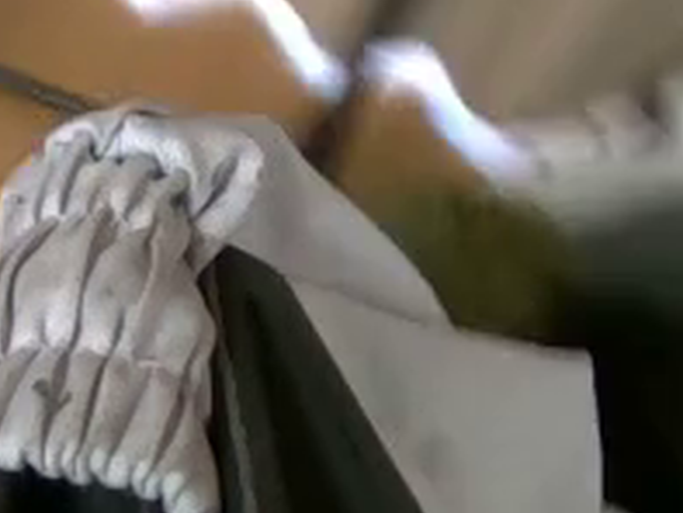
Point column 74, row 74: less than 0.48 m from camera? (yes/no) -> no
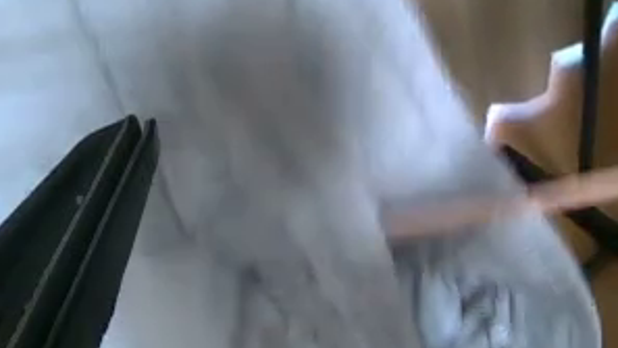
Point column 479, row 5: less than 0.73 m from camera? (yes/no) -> no
